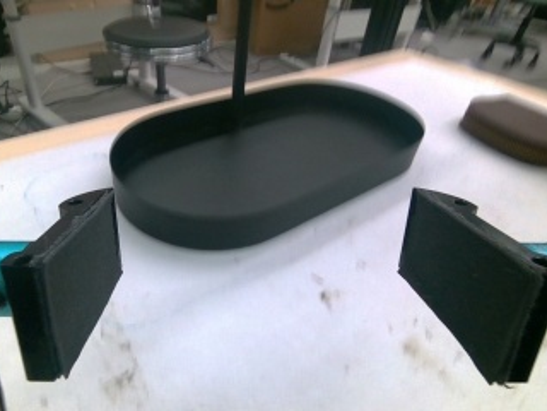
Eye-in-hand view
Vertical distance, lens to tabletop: 7.0 inches.
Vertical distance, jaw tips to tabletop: 3.9 inches.
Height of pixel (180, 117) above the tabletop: 0.9 inches.
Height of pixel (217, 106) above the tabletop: 1.0 inches.
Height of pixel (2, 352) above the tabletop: 0.0 inches.
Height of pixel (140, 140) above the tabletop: 0.6 inches.
